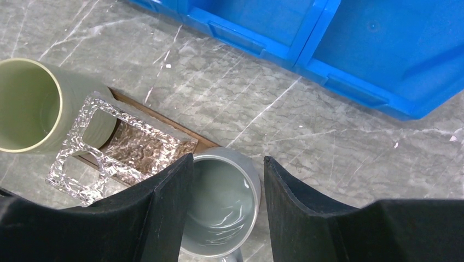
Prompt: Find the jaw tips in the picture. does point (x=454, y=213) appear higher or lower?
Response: lower

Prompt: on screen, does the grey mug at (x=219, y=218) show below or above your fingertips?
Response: below

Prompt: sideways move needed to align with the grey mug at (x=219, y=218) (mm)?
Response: 15 to the left

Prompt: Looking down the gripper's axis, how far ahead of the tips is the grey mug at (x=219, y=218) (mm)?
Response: 18

